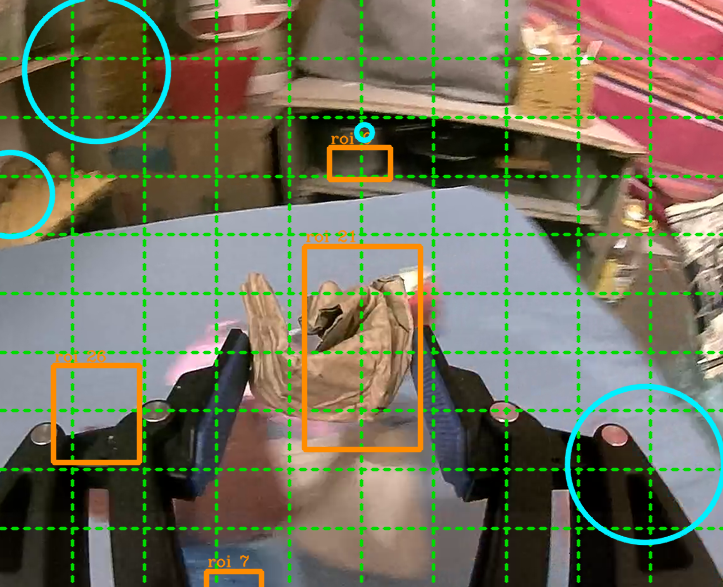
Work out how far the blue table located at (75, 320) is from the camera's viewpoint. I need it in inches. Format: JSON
{"estimate_in": 11.1}
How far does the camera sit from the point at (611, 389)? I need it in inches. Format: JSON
{"estimate_in": 10.3}
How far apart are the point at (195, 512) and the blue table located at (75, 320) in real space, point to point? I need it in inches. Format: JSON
{"estimate_in": 8.6}
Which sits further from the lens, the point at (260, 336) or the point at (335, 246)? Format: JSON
{"estimate": "point at (335, 246)"}
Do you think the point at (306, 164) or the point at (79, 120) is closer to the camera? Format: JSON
{"estimate": "point at (79, 120)"}
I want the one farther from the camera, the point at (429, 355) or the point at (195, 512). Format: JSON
{"estimate": "point at (195, 512)"}
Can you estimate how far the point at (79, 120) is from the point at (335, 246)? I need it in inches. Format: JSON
{"estimate_in": 24.1}
